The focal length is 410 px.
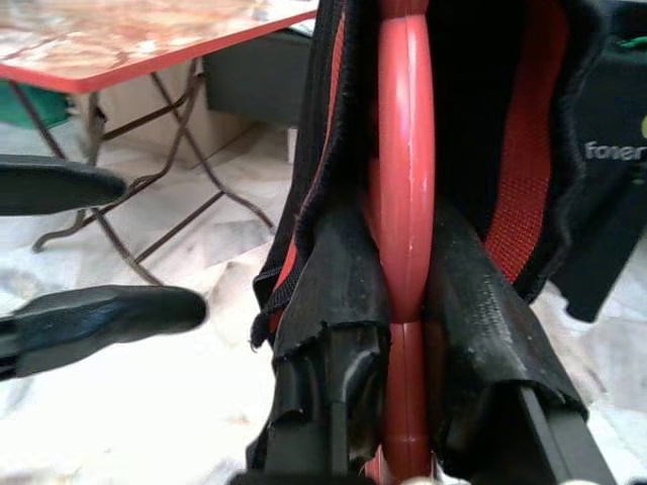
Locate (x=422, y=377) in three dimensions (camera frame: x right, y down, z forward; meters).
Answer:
(0.016, 0.022, 0.064)

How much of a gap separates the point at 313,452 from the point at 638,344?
149.8 cm

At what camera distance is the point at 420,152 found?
0.064m

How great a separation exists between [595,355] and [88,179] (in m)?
1.361

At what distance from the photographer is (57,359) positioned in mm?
122

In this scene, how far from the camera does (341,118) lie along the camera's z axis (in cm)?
7.6

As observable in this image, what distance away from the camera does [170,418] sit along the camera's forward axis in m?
0.898

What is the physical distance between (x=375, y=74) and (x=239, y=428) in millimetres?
951

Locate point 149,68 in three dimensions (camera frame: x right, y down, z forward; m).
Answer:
(-0.267, -0.266, 0.624)

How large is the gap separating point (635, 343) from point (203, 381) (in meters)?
1.237

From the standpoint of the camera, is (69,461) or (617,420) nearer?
(69,461)

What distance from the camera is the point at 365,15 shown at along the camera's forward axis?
7.1 cm

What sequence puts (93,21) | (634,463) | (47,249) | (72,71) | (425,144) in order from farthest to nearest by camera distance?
(47,249), (634,463), (93,21), (72,71), (425,144)

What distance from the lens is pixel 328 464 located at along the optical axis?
6.0 cm

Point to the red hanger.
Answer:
(404, 152)

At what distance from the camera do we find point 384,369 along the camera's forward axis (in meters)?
0.059

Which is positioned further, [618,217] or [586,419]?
[618,217]

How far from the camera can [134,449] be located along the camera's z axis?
84.0 centimetres
